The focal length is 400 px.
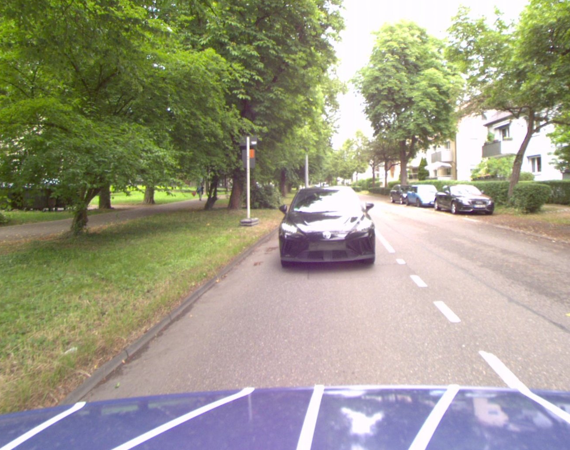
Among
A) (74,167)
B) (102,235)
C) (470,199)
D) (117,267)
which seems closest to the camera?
(74,167)

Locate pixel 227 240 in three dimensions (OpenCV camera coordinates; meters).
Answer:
(-1.43, 0.38, 10.64)

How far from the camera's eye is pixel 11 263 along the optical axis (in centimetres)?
785

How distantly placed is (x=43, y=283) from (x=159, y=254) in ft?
9.26

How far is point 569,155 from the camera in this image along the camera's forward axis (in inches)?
868

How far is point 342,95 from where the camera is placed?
167ft

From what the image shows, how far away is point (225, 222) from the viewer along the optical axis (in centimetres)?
1536

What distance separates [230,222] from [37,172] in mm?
9078

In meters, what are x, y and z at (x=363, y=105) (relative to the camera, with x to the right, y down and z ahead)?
(7.48, -11.21, 35.77)

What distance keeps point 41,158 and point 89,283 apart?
2.16 metres

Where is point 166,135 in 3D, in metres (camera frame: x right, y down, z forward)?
(-2.99, -2.33, 10.43)

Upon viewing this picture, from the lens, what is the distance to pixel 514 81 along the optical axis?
9.98 m

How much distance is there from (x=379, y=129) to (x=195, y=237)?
31466 mm

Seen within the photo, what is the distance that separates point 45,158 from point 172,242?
3.62 meters

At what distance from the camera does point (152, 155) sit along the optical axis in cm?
823

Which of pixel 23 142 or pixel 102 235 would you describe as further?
pixel 102 235

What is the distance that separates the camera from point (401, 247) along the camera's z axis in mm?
9992

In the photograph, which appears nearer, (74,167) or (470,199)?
(74,167)

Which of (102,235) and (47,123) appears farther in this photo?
(102,235)

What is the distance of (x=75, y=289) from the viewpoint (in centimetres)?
591

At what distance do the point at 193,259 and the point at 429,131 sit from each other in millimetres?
32117

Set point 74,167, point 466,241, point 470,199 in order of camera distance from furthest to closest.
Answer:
point 470,199 → point 466,241 → point 74,167

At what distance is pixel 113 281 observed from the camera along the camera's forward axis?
6456 mm
